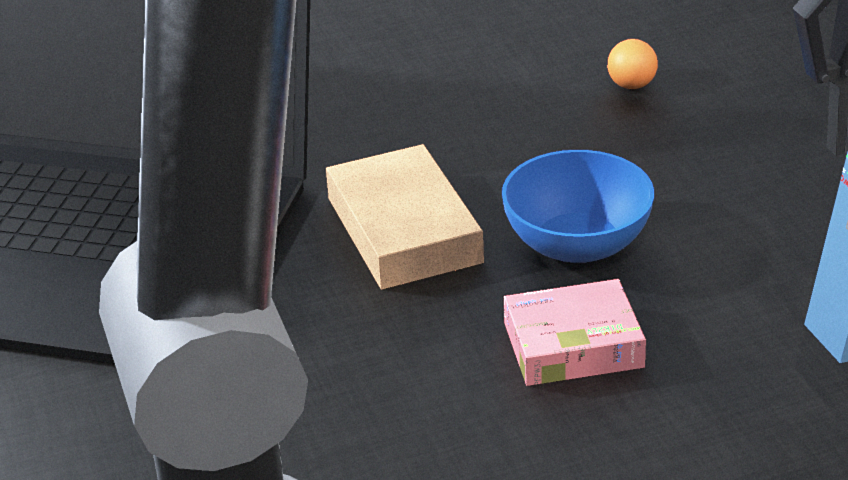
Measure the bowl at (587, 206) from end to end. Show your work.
Actual size ~ 10.9 cm
Opposite edges: (504, 206), (651, 206)
Apparent size = 651 - 504 = 147 px
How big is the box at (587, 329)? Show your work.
Actual size ~ 8.9 cm
Opposite edges: (511, 341), (637, 322)
Apparent size = sqrt((637 - 511)**2 + (341 - 322)**2) = 127 px
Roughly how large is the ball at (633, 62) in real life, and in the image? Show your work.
Actual size ~ 4.2 cm
Opposite edges: (633, 39), (633, 88)
Apparent size = 88 - 39 = 49 px
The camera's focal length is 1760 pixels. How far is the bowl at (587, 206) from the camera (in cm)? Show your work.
Depth = focal length * actual size / apparent size = 1760 * 10.9 / 147 = 130.5 cm
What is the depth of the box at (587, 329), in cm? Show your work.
Depth = focal length * actual size / apparent size = 1760 * 8.9 / 127 = 123.3 cm
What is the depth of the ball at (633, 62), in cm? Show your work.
Depth = focal length * actual size / apparent size = 1760 * 4.2 / 49 = 150.9 cm
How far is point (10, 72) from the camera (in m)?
1.458
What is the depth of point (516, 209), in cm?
134.8
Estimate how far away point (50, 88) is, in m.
1.453
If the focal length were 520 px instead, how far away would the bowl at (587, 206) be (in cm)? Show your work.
Depth = focal length * actual size / apparent size = 520 * 10.9 / 147 = 38.6 cm
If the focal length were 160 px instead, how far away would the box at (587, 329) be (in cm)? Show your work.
Depth = focal length * actual size / apparent size = 160 * 8.9 / 127 = 11.2 cm
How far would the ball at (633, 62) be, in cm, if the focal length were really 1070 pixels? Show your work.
Depth = focal length * actual size / apparent size = 1070 * 4.2 / 49 = 91.7 cm
